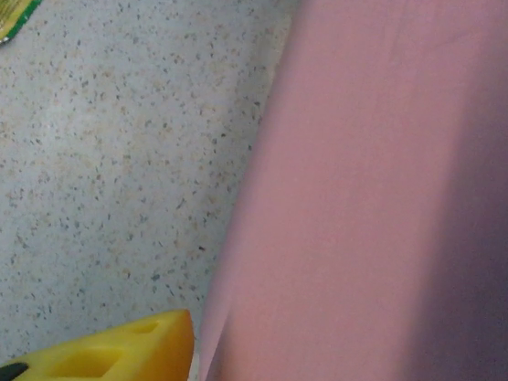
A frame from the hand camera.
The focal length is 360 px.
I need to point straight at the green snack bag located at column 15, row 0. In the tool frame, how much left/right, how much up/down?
left by 172 mm, up by 84 mm
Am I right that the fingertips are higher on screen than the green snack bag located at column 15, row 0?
no
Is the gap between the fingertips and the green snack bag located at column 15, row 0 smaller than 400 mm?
yes
